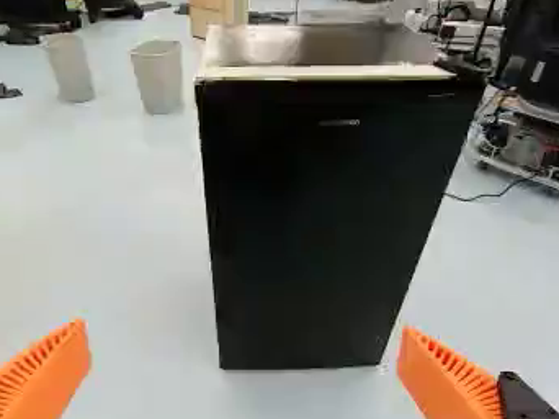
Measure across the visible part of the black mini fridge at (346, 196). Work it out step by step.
Real span: about 44.8 cm
Endpoints: (207, 199), (442, 194)
Span in pixels = sqrt((442 - 207)^2 + (199 - 194)^2) = 235 px
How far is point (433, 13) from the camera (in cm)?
243.1
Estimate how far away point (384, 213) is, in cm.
77.0
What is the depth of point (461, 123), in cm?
65.5
